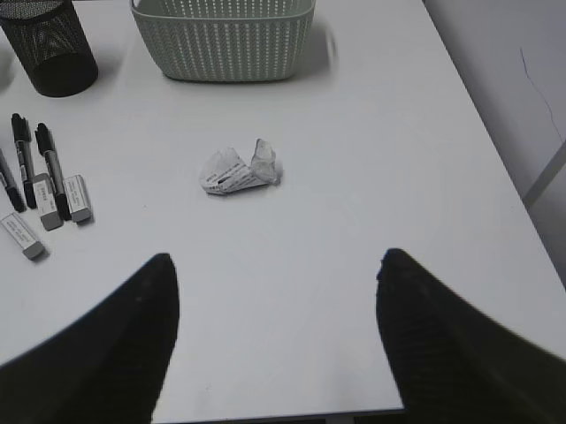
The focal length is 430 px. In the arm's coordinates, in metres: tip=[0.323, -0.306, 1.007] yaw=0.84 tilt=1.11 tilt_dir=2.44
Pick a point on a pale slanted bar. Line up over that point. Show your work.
Pale slanted bar: pixel (546, 172)
Going straight down, the gripper lands: below the image
Error right in the image ≈ 0.263 m
Error up in the image ≈ 0.234 m
Image right, in the arm's axes = (cos(yaw), sin(yaw)) = (cos(0.84), sin(0.84)) = (0.667, 0.745)
Image up, in the arm's axes = (-sin(yaw), cos(yaw)) = (-0.745, 0.667)
Move = error right · image right + error up · image up = 0.263 · (0.667, 0.745) + 0.234 · (-0.745, 0.667) = (0.001, 0.352) m
Target = tip + move = (0.323, -0.306) + (0.001, 0.352) = (0.324, 0.046) m
Distance to move = √(0.001² + 0.352²) = 0.352 m
Already lined up (within 0.02 m)? 0.352 ≥ 0.02, so no
